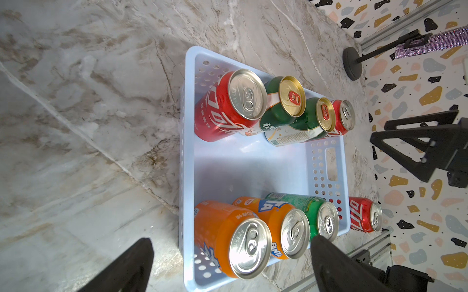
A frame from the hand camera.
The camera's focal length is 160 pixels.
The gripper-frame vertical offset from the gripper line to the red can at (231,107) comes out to 5 cm up.
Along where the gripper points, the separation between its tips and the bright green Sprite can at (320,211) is 11 cm.
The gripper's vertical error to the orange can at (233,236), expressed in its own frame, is 5 cm down.
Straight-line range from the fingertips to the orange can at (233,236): 6 cm.
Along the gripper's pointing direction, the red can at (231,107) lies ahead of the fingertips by 11 cm.
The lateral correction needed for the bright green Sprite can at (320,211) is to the right.
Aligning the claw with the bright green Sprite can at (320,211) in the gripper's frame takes 13 cm right and 9 cm down.
